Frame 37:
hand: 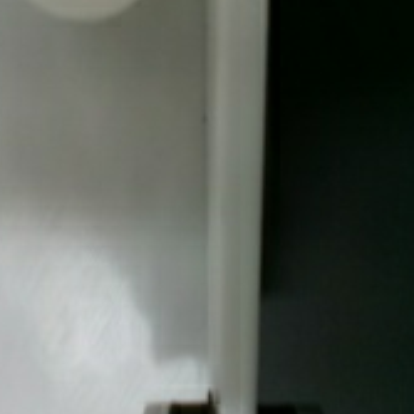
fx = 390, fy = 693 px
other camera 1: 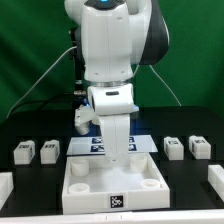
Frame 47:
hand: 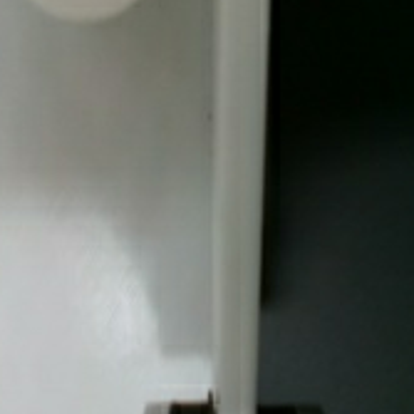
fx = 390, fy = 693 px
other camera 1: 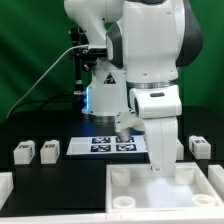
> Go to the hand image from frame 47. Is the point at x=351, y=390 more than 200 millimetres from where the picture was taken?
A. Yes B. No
B
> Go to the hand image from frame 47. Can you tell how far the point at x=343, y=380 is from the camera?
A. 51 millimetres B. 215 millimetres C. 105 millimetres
C
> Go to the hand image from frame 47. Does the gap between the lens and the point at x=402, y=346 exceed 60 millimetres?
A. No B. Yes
B
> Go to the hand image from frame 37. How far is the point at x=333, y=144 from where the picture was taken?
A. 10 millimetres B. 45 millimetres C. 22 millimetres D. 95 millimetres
D
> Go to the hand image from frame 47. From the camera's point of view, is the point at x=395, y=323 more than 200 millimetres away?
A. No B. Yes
A
